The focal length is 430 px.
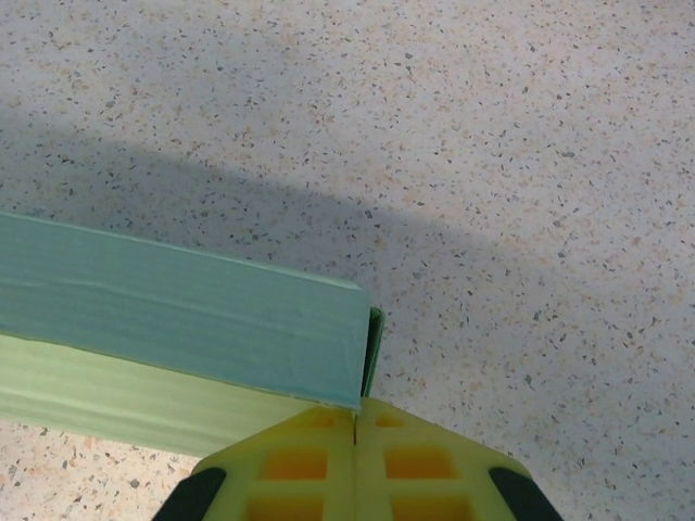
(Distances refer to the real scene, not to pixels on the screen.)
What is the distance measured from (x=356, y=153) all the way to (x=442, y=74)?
0.07m

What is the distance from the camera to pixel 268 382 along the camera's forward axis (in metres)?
0.08

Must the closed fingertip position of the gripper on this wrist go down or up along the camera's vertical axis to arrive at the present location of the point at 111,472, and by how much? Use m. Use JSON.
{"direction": "down", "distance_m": 0.054}

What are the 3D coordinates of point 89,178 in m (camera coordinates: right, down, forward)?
(-0.134, -0.045, 0.218)

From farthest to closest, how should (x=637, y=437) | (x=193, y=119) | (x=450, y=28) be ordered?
(x=450, y=28) > (x=193, y=119) > (x=637, y=437)

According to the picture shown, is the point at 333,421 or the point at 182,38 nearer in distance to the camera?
the point at 333,421

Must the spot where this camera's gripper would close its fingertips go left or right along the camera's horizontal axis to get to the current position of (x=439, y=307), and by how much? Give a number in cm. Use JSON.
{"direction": "right", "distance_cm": 4.3}

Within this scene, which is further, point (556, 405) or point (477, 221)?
point (477, 221)

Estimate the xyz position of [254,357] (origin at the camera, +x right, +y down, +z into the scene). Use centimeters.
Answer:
(-1.8, 1.8, 8.2)

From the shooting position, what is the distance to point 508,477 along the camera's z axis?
2.39 inches

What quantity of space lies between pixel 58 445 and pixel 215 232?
115 mm

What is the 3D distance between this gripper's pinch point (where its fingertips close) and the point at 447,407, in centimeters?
11.6

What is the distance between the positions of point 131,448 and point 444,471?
16.4cm

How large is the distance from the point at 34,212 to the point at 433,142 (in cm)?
21.1

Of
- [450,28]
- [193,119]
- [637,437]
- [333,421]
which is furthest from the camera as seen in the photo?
[450,28]

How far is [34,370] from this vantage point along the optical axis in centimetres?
9.5

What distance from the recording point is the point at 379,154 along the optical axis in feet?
0.76

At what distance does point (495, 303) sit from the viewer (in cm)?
21.1

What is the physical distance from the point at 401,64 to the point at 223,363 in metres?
0.22

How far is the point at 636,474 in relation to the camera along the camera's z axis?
0.19 m

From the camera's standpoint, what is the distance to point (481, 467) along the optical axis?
63mm

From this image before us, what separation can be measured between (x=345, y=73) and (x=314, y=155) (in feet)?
0.19

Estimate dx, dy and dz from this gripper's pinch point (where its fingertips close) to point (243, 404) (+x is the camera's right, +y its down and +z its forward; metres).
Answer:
(-0.025, -0.003, 0.002)

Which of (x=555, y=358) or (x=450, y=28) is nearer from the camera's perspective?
(x=555, y=358)

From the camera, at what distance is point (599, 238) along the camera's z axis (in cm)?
22.5

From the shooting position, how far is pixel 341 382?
81 mm

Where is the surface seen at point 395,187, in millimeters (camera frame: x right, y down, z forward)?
(25, -41, 227)
